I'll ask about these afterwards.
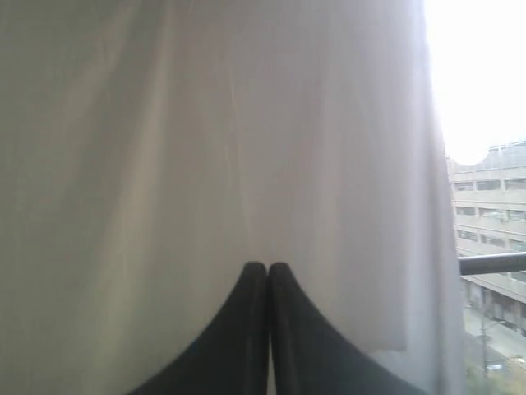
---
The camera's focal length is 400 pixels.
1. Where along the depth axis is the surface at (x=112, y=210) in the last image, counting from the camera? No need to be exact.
64 centimetres.
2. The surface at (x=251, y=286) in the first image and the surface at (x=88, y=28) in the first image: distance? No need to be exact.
63 centimetres.
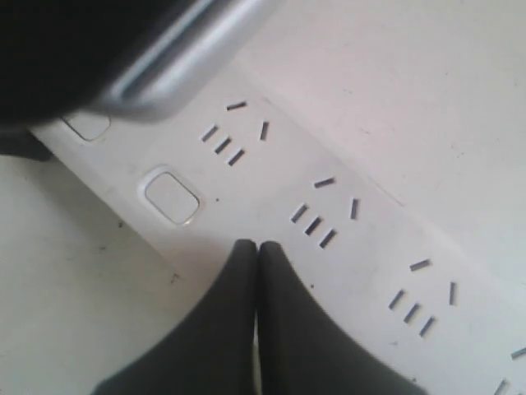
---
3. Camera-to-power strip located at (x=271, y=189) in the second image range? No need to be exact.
14 centimetres.
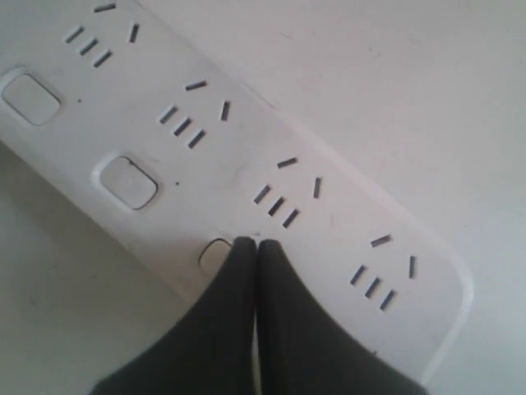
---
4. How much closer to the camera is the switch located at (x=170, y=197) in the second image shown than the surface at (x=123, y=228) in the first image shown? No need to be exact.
51 centimetres.
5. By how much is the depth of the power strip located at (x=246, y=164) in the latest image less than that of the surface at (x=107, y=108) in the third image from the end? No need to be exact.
50 centimetres.
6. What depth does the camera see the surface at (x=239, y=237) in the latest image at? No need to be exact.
12 centimetres.
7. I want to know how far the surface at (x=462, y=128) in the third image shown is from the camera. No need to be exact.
18 centimetres.
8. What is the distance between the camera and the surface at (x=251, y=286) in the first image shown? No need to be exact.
10 centimetres.
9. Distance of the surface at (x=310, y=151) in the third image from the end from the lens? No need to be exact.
70 centimetres.
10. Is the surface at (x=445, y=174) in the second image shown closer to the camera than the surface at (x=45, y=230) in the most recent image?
Nope.
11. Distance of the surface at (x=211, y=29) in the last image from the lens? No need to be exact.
17 centimetres.
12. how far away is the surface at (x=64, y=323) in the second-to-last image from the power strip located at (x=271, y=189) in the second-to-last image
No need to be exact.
9 centimetres.
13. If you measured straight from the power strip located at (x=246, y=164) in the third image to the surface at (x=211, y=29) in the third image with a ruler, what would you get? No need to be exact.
7 centimetres.
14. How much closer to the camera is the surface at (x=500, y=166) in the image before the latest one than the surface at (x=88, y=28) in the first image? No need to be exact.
45 centimetres.
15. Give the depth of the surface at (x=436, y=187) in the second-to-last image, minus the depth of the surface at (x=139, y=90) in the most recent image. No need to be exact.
4 centimetres.
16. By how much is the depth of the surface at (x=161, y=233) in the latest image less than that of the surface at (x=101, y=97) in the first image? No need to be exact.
50 centimetres.
